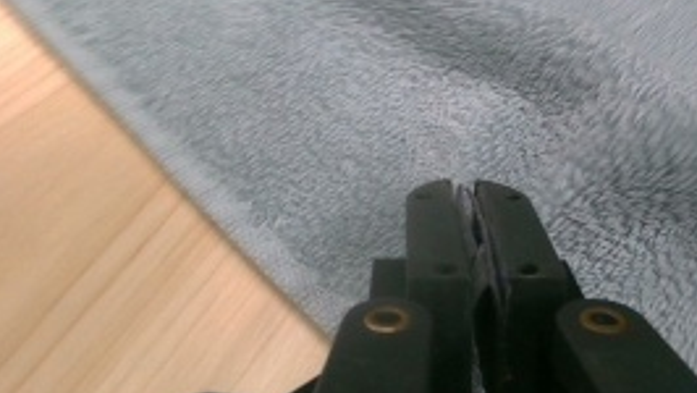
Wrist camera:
Could you estimate how far pixel (276, 341) is from the camera?
A) 111 mm
B) 195 mm
C) 63 mm
D) 342 mm
-> A
Would you say pixel (9, 14) lies more than 60 mm from where the camera is?
A) No
B) Yes
-> B
What depth does the camera see pixel (512, 153) at?
A) 56 mm
B) 115 mm
-> B
Let me know the depth of pixel (297, 111).
A) 82 mm
B) 259 mm
C) 120 mm
D) 176 mm
-> C
How far away does pixel (56, 273) sit from the point where this was shot?
A) 57 mm
B) 234 mm
C) 116 mm
-> C
Estimate the distance from the camera to pixel (674, 231).
A) 30 mm
B) 101 mm
C) 45 mm
D) 67 mm
-> B
Could you work out the distance between pixel (9, 14) and pixel (512, 153)?
A) 67 mm
B) 127 mm
-> B
